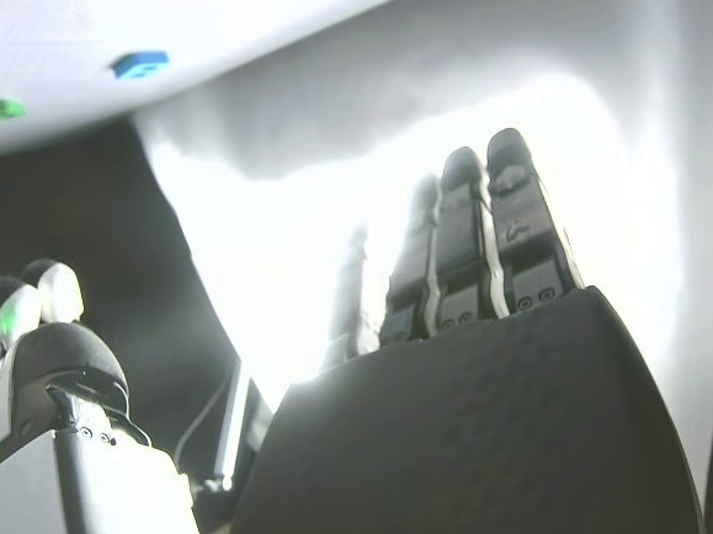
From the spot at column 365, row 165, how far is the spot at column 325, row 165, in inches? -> 1.9 inches.
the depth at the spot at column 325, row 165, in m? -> 0.425 metres.
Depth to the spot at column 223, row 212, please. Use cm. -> 54.3 centimetres.
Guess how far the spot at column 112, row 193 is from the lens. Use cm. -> 65.1 centimetres.
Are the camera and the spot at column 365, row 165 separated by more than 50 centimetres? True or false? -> False.
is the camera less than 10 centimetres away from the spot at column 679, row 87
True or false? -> False.
